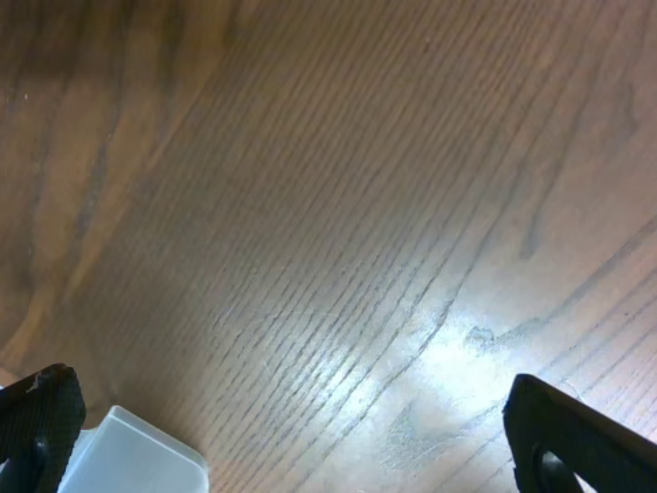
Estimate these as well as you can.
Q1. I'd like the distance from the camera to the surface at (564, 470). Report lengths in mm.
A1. Somewhere near 86 mm.

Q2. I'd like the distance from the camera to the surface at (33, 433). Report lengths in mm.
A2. It's about 75 mm away.

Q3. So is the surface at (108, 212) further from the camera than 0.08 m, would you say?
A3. Yes

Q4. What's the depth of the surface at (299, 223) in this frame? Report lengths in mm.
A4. That's 216 mm.

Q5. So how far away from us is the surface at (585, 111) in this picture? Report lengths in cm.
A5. 22.3 cm or so.

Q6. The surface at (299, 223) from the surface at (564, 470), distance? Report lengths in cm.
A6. Straight line: 15.2 cm.

